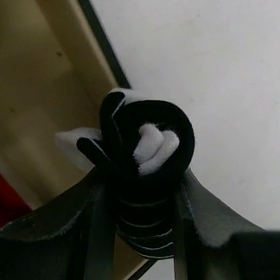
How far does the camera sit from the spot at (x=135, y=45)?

8.0 inches

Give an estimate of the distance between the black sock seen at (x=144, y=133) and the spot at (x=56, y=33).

3.2 inches

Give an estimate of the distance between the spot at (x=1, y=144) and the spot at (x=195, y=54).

5.4 inches

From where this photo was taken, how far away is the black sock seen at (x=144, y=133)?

4.7 inches

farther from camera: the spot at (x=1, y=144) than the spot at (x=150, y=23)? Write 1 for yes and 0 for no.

0

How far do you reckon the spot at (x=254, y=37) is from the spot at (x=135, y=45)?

4.3 inches

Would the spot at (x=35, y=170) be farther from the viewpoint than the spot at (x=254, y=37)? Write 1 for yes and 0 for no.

0

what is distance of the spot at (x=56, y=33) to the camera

6.6 inches

